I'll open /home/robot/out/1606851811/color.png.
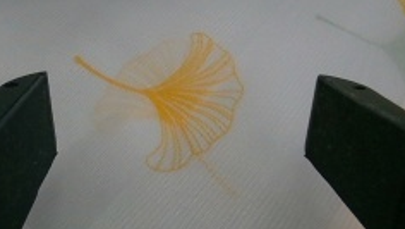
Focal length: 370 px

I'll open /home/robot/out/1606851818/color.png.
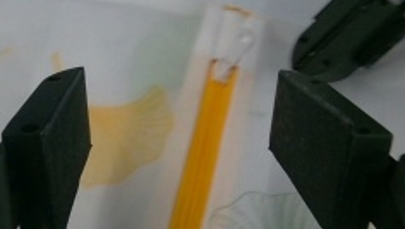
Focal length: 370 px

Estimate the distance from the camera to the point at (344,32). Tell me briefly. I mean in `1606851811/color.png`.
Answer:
Approximately 158 mm.
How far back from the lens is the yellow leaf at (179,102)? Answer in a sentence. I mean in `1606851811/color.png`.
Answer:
It's 132 mm away.
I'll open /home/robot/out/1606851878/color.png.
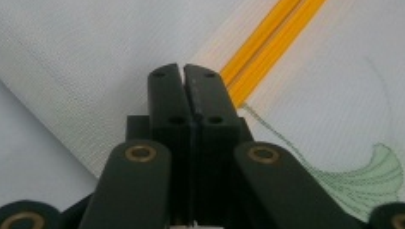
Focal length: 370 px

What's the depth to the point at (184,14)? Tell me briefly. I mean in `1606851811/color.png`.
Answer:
About 149 mm from the camera.
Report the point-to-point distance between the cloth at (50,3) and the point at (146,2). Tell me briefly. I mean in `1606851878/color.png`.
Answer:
31 mm
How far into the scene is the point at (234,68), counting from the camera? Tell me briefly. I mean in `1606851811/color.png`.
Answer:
Somewhere near 142 mm.
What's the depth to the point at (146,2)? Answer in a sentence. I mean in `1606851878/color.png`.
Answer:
The depth is 124 mm.
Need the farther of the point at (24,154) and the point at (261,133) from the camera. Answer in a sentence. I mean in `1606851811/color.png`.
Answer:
The point at (261,133) lies farther out.
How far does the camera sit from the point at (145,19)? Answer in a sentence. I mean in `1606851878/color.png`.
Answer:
The camera is 122 mm from the point at (145,19).
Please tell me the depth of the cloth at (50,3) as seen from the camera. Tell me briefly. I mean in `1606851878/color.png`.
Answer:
114 mm.
